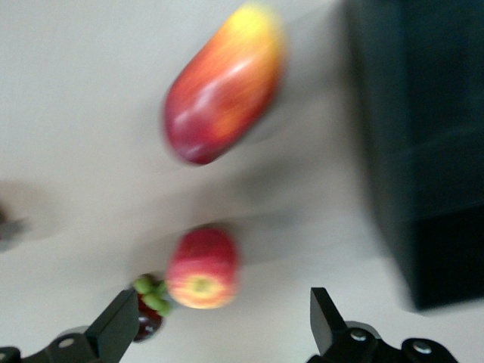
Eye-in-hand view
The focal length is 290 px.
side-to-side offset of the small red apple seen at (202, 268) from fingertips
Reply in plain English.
Roughly 0.027 meters to the left for the small red apple seen at (202, 268).

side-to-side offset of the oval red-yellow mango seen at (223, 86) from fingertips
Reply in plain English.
Roughly 0.003 meters to the left for the oval red-yellow mango seen at (223, 86).

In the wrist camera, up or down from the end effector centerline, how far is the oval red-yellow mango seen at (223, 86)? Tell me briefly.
Jog 0.123 meters up.

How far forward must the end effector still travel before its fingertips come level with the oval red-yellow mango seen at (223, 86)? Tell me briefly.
About 0.037 meters.

